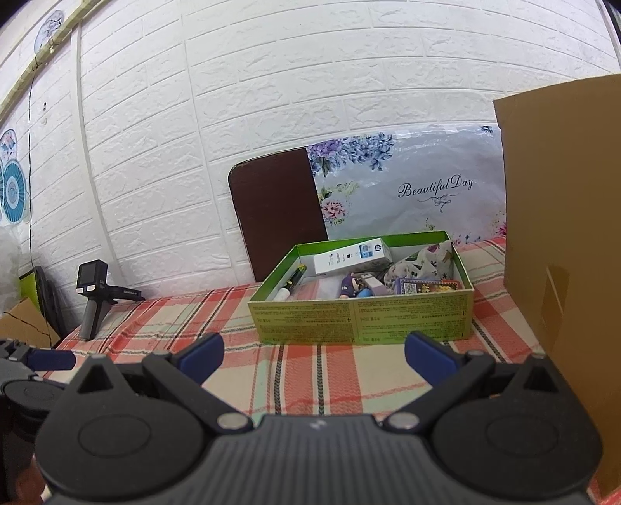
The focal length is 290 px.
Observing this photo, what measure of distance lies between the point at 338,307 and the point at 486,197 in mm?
436

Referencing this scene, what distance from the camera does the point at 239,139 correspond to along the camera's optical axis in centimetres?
51.4

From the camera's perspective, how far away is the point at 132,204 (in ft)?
1.814

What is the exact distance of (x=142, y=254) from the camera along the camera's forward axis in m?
0.598

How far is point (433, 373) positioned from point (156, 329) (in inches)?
19.96

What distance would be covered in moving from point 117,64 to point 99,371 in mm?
743

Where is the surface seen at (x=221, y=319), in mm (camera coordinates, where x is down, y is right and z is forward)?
(89, -166, 467)

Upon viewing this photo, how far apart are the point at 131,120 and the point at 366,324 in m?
0.636

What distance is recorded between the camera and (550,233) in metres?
0.217

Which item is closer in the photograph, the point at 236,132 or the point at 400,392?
the point at 400,392

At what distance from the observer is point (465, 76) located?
1.491 ft

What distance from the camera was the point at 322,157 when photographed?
508 mm

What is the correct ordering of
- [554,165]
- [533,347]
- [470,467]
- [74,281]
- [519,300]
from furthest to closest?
[74,281] > [519,300] > [533,347] > [554,165] > [470,467]

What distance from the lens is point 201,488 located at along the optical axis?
35mm

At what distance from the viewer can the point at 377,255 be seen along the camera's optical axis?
42.0cm

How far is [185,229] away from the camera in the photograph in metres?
0.579

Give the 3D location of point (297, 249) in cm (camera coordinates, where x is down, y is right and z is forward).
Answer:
(-3.4, -3.8, 52.9)

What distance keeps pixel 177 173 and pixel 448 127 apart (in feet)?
1.849

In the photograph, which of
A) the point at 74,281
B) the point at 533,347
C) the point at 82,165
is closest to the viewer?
the point at 533,347

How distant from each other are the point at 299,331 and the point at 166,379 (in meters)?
0.291

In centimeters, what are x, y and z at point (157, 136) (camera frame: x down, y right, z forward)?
(-27.9, -34.5, 50.1)

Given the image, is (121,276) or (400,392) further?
(121,276)

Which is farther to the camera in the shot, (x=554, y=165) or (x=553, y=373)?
(x=554, y=165)
